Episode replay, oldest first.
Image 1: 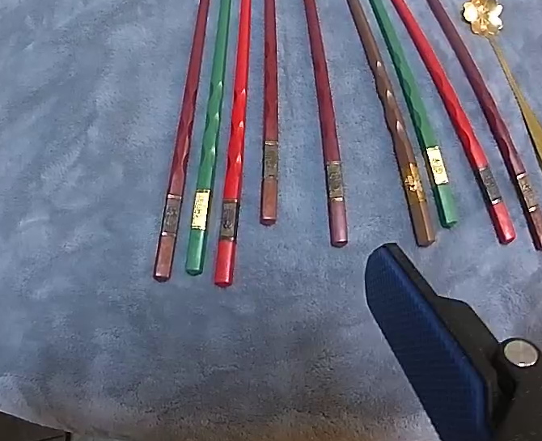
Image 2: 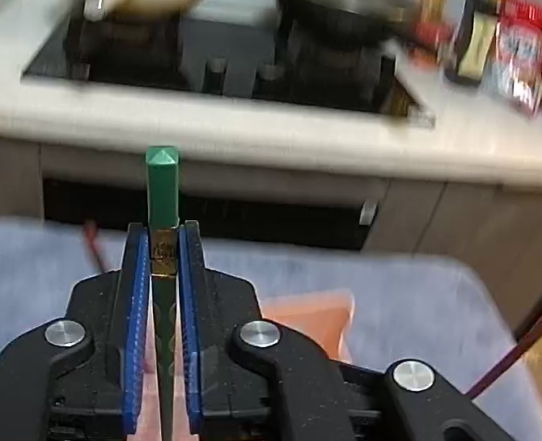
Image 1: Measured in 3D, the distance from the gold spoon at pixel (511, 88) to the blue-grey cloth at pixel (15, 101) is 29 centimeters.
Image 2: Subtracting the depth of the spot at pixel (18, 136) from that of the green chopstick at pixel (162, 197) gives -58 centimeters.
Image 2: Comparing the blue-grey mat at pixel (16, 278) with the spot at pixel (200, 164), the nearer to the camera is the blue-grey mat at pixel (16, 278).
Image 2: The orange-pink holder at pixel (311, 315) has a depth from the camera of 41 centimeters.
